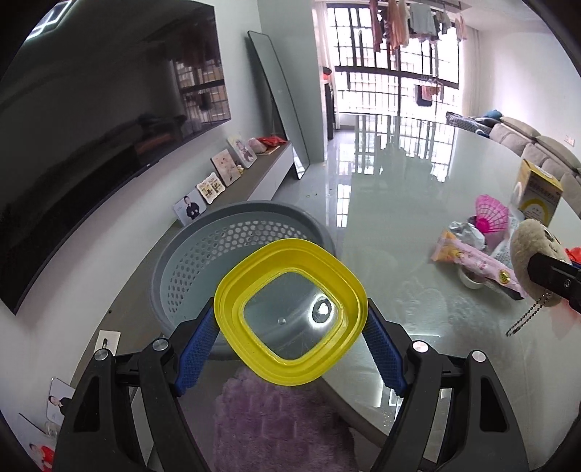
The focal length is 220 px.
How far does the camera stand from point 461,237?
0.194 m

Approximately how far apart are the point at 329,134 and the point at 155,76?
262.8 cm

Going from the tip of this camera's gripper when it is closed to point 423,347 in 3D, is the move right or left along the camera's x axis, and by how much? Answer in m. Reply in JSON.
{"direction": "right", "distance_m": 0.050}

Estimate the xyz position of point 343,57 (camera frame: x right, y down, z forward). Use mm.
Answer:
(872, -3027, 2602)

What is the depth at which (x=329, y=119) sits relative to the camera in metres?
2.668

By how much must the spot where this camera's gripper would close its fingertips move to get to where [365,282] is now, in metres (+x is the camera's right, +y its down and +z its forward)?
(0.071, 0.003, 0.069)

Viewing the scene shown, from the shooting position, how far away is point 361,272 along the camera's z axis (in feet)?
0.689

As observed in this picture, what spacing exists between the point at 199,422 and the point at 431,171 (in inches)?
33.28

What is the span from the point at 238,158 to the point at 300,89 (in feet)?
3.810

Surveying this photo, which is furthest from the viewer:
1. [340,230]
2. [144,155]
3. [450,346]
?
[340,230]

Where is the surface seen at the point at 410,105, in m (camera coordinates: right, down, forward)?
(2.020, -2.311, 2.819)

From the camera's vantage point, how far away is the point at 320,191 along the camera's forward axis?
1811mm

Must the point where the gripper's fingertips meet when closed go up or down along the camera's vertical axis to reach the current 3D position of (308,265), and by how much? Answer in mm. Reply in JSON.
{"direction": "up", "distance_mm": 22}

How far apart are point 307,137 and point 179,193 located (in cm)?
160.5

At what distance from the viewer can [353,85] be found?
9.580 ft

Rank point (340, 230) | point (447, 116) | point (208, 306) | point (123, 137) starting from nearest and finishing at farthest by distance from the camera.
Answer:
point (208, 306) → point (123, 137) → point (340, 230) → point (447, 116)

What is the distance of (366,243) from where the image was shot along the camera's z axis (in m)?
0.239

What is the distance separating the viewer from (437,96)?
2457 mm

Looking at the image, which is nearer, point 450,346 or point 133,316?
point 450,346

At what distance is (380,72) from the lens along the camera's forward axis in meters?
2.627

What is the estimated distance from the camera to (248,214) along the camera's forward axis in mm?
372

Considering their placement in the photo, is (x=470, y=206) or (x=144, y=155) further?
(x=144, y=155)

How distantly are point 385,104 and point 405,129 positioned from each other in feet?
10.784

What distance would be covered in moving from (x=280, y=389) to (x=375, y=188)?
1.004 feet

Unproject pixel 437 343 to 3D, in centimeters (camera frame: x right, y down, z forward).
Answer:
(12.1, 8.2, 14.0)

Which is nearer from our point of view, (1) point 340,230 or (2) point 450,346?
(2) point 450,346

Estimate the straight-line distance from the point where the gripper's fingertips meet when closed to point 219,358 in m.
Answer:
0.117
